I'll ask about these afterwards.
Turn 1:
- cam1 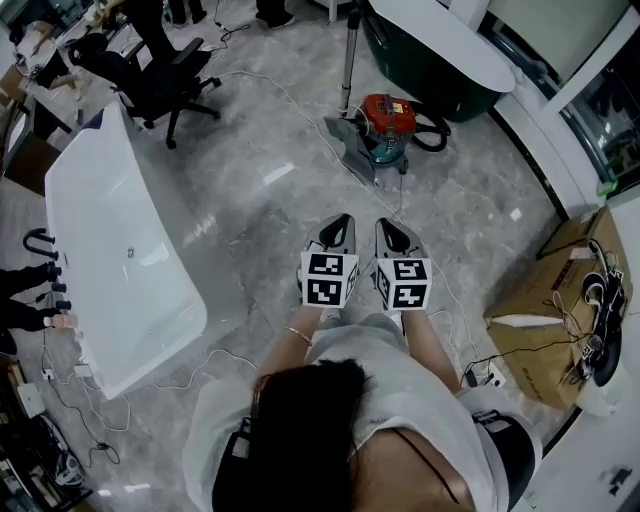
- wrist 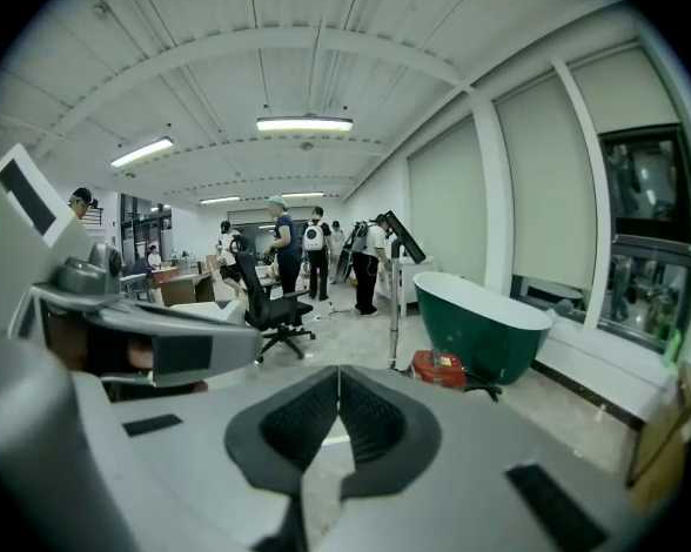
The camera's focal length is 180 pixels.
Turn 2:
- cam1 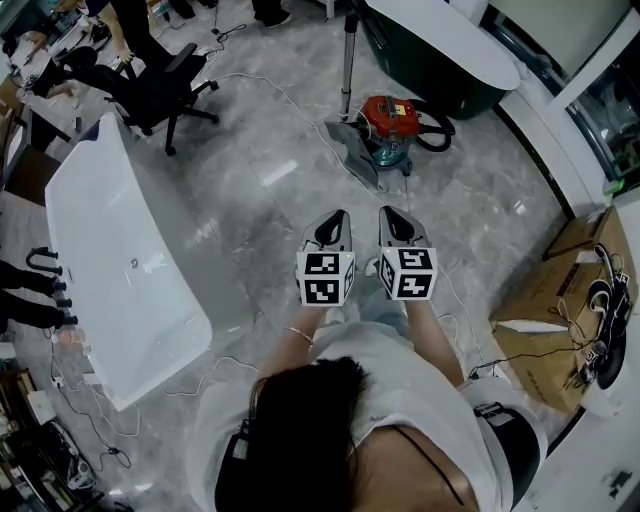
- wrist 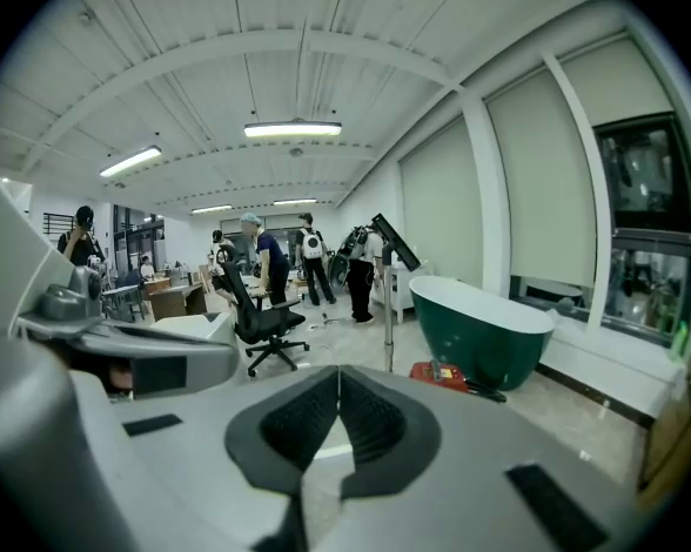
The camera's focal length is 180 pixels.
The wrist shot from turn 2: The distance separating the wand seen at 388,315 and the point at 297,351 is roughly 1.4 metres.
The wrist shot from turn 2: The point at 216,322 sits 1.2 metres from the camera.
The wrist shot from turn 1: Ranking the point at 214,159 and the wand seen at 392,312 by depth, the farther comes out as the point at 214,159.
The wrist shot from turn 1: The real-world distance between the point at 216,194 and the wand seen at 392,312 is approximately 5.5 metres.
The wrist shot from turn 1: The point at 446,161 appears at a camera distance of 2.0 metres.
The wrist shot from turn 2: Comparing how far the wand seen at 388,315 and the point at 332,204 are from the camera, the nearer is the wand seen at 388,315.
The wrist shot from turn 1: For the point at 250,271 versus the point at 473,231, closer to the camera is the point at 250,271.
